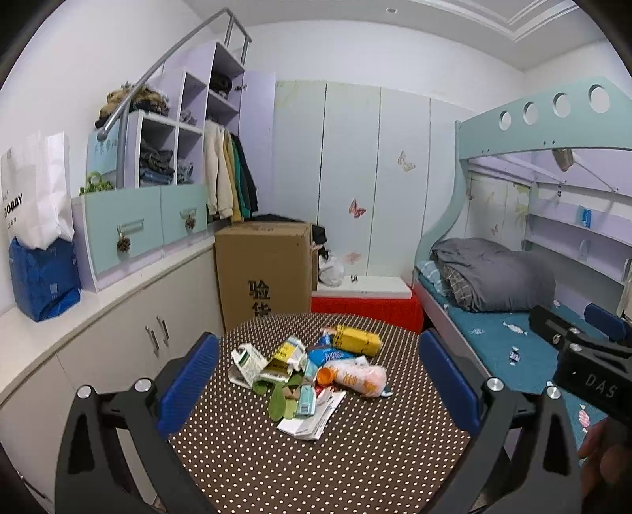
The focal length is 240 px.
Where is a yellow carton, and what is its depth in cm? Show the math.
Pixel: (358, 340)
Edges: (352, 353), (359, 329)
Size in pixels = sqrt((359 - 352)**2 + (353 - 329)**2) = 25 px
Actual size ~ 5.1 cm
Depth = focal length * actual size / size in pixels = 240 * 5.1 / 25 = 49.0 cm
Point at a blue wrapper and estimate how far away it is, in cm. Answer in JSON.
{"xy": [326, 355], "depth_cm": 44.4}
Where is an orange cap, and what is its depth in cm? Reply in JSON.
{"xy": [325, 376], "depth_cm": 38.9}
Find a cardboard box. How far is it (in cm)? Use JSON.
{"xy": [263, 269], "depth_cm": 111.1}
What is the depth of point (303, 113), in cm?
152.1
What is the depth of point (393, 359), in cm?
46.5
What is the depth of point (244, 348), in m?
0.416
